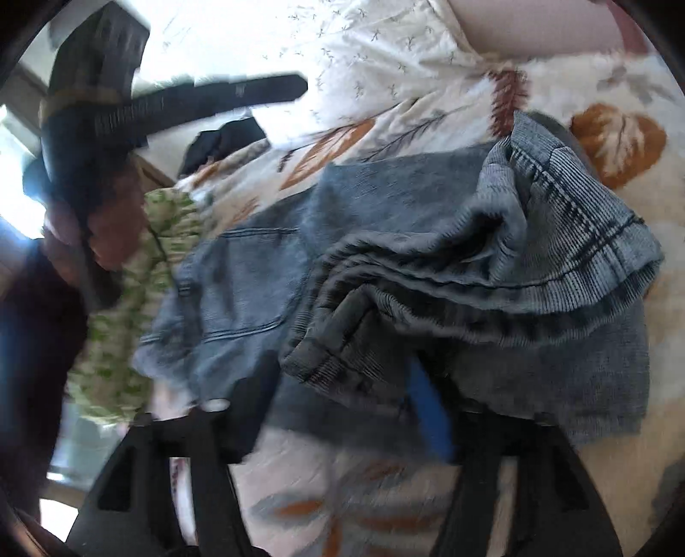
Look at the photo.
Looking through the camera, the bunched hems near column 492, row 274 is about 8.3 centimeters away.
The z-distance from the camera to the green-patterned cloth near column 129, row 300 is 32.4 centimeters.
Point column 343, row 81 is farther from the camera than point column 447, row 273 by 18.6 centimeters.
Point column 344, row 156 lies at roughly 29.9 centimeters from the camera.
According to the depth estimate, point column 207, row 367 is 20.0 centimeters from the camera.
